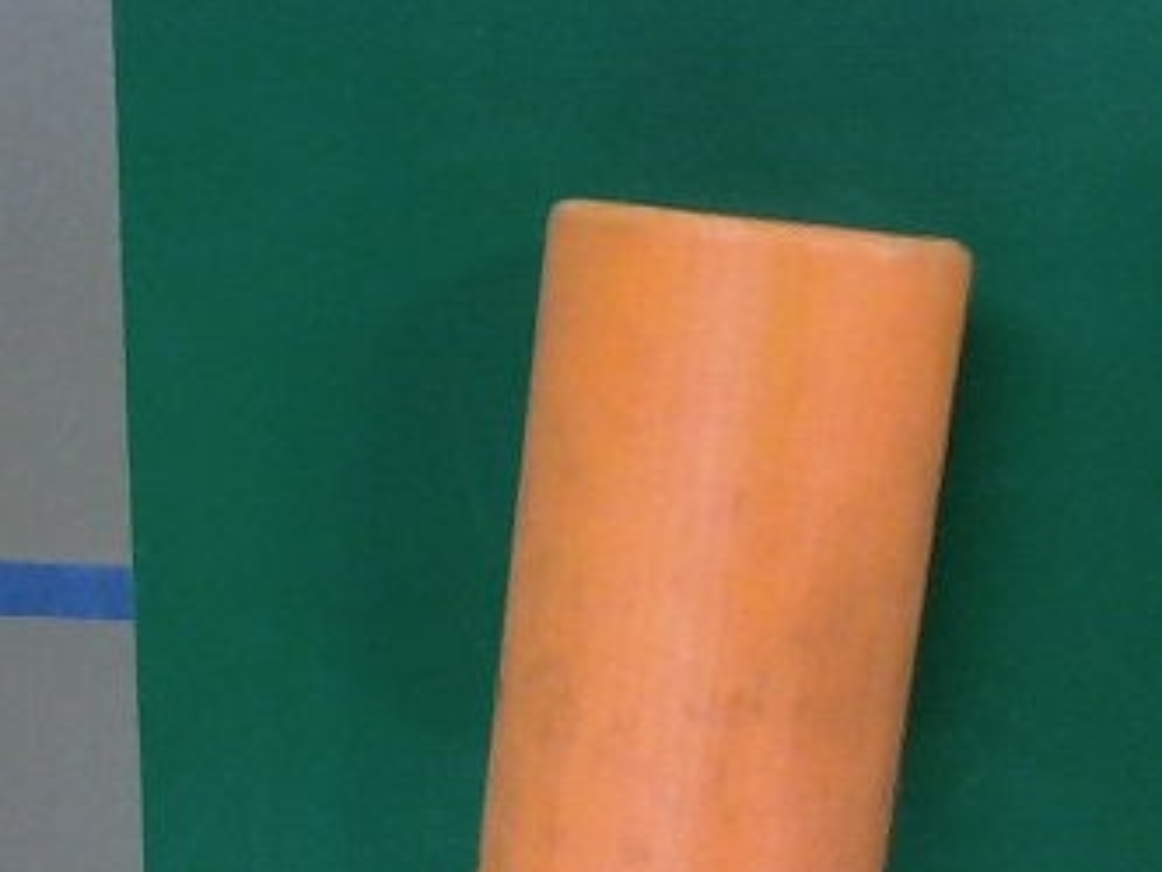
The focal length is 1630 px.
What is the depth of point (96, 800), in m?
0.293
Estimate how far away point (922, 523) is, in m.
0.178
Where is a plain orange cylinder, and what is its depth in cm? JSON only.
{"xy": [736, 414], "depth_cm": 16.4}
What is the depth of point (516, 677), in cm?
18.1
